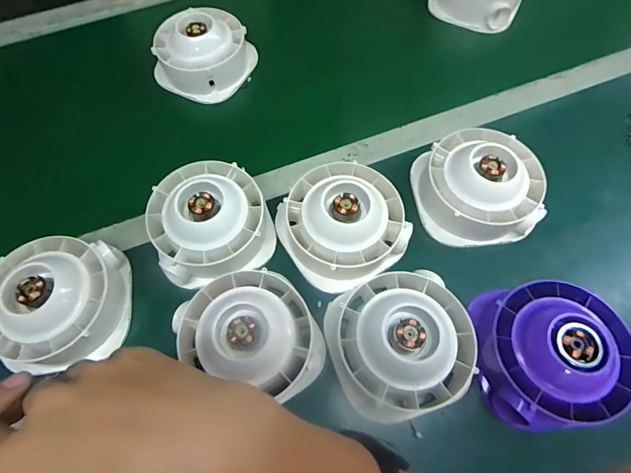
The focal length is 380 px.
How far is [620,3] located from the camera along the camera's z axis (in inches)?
38.90

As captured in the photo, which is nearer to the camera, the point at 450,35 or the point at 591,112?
the point at 591,112

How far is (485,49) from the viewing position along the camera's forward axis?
109.7 cm

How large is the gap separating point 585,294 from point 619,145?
0.259 m

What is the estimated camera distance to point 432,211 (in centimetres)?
47.7

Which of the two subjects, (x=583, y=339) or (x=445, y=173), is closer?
(x=583, y=339)

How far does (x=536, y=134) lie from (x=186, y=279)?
490mm

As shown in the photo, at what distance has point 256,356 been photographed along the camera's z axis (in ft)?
1.135

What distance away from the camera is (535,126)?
52.6 centimetres

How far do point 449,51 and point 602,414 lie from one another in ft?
3.143

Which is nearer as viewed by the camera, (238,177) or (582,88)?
(238,177)

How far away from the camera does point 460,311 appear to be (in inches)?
14.65

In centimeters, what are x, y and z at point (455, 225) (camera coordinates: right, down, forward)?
(17.0, -1.4, 46.9)

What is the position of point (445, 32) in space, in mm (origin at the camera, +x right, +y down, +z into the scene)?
(332, -525, 986)

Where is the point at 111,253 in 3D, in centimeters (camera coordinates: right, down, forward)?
(-22.7, 1.9, 40.6)

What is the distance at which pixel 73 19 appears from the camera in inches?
23.87

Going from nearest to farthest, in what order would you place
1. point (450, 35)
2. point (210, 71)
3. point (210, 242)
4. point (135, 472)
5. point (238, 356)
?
point (135, 472)
point (238, 356)
point (210, 242)
point (210, 71)
point (450, 35)

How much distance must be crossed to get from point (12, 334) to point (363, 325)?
340 mm

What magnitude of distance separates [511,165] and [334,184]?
0.198m

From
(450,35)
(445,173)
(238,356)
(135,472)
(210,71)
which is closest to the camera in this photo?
(135,472)

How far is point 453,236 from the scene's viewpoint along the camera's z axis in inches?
17.85

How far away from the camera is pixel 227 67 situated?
20.74 inches

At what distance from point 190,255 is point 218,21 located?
346 mm
